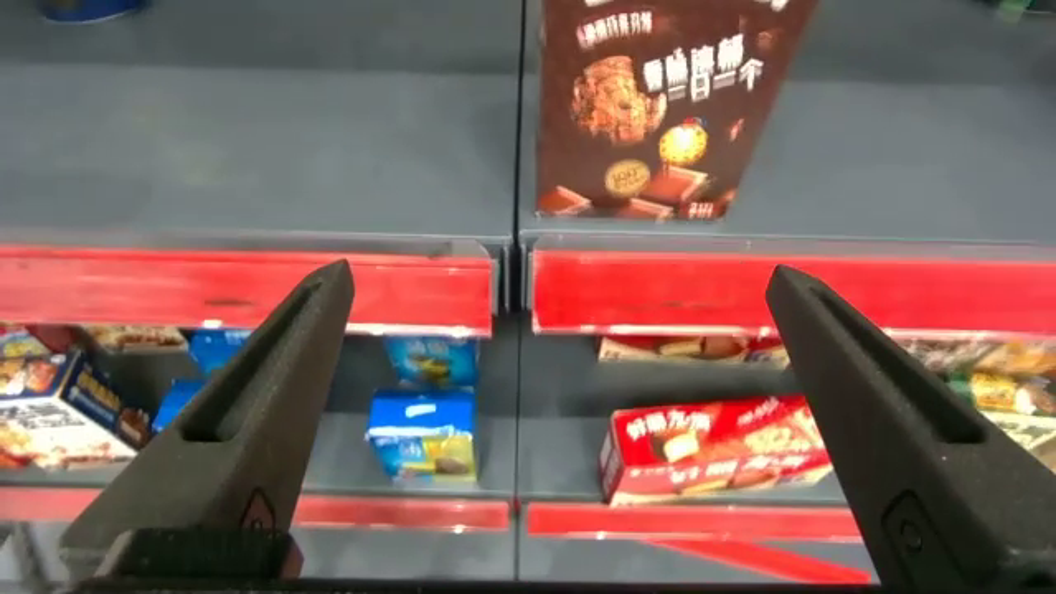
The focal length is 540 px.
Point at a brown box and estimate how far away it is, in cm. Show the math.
Pixel: (669, 108)
Edge pixels: (540, 110), (771, 110)
Apparent span = 771 - 540 = 231 px
Actual span ≈ 8.9 cm
Distance = focal length * actual span / apparent span = 540 * 8.9 / 231 = 20.8 cm
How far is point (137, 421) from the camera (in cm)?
55.6
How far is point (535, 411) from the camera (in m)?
0.619
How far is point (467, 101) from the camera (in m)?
0.318
